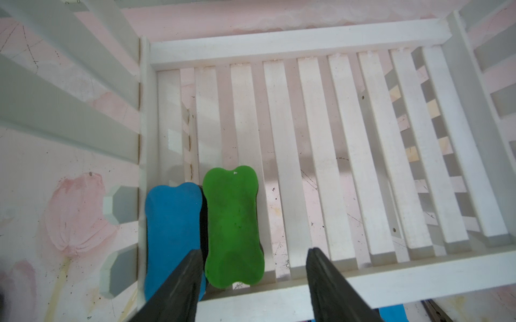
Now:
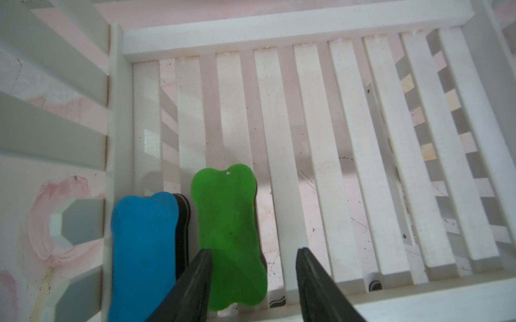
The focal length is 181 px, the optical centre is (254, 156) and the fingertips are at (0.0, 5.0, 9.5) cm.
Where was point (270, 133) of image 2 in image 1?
[277, 134]
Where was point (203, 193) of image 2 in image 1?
[212, 189]
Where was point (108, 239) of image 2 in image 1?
[142, 221]
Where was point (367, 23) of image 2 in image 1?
[361, 41]
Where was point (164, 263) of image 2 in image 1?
[191, 240]
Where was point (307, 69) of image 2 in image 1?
[309, 79]
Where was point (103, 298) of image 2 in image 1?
[139, 270]
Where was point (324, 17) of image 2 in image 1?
[324, 35]
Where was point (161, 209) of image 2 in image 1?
[187, 196]
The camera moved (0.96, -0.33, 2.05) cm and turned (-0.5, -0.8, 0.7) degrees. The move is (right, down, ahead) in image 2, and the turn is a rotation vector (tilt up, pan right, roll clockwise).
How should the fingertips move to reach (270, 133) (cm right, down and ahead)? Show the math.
In image 1: (277, 134)
Lens distortion: small
Corrected for the turn = (277, 134) rotated by (0.5, 0.8, -0.7) degrees = (279, 132)
Shift in x = 279 - 270 = 9 px, too small to triangulate
Estimated depth ≈ 13.1 cm
Right of the camera = (x - centre x) × depth / focal length = (270 - 254) × 13.1 / 181 = 1.2 cm
Down from the camera = (y - centre y) × depth / focal length = (133 - 156) × 13.1 / 181 = -1.7 cm
Offset = (right, down, depth) - fingertips = (1.2, -1.7, 13.1) - (0.0, 5.0, 9.5) = (1.2, -6.7, 3.6) cm
If I closed now, would that point be between the fingertips? no
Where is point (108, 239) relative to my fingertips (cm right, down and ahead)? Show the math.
In image 1: (142, 221)
Lens distortion: small
Corrected for the turn = (142, 221) rotated by (0.5, 0.8, -0.7) degrees = (147, 220)
Shift in x = 147 - 108 = 39 px
Pixels from centre = 147 - 254 = -107 px
Depth = (focal length × move right - pixels from centre × move ahead) / shift = (181 × 0.96 - (-107) × 2.05) / 39 = (173.76 - (-219.35)) / 39 = 393.11 / 39 = 10.1 cm
Right of the camera ≈ -8.2 cm
Down from the camera ≈ 4.3 cm
Offset = (right, down, depth) - fingertips = (-8.2, 4.3, 10.1) - (0.0, 5.0, 9.5) = (-8.2, -0.7, 0.6) cm
If I closed now, would that point be between the fingertips? no
